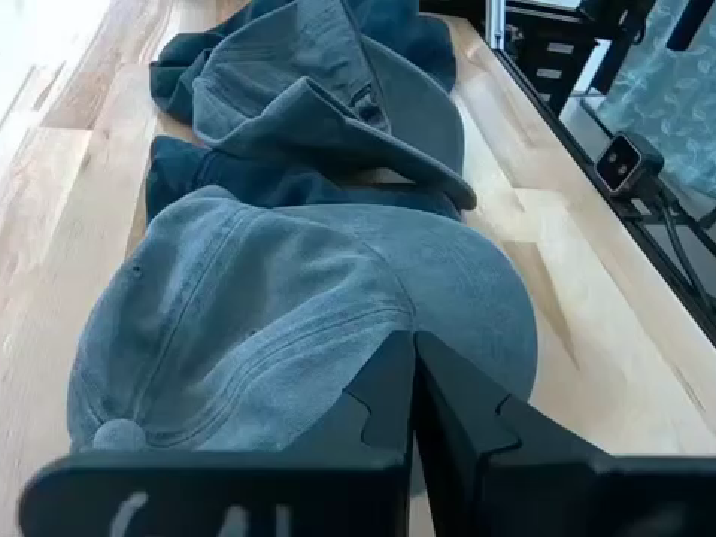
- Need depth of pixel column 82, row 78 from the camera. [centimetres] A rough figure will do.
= 44
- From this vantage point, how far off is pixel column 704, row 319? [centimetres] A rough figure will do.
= 36
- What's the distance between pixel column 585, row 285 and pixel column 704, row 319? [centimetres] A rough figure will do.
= 10
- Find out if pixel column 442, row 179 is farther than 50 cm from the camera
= No.
